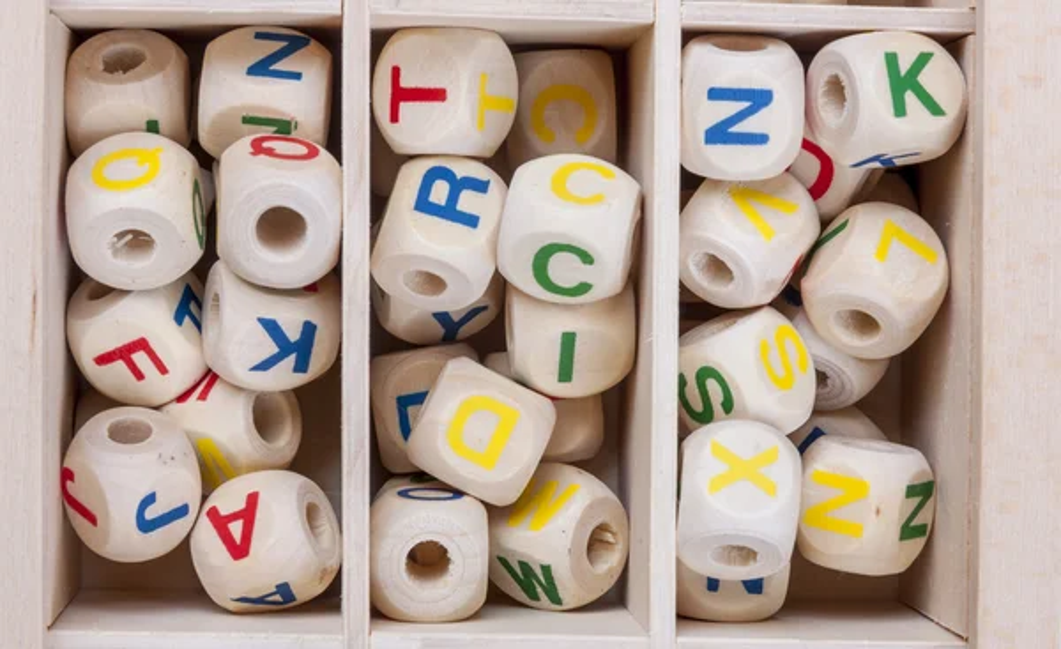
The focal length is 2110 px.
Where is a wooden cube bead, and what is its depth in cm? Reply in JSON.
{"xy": [131, 485], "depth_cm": 15.6}
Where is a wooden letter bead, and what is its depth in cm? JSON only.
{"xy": [885, 99], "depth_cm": 15.7}
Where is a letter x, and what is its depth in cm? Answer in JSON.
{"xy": [743, 469], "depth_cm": 15.7}
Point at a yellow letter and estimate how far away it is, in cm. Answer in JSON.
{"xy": [496, 437], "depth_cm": 16.0}
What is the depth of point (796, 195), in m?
0.163
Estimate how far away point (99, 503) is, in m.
0.156
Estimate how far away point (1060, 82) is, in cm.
15.6
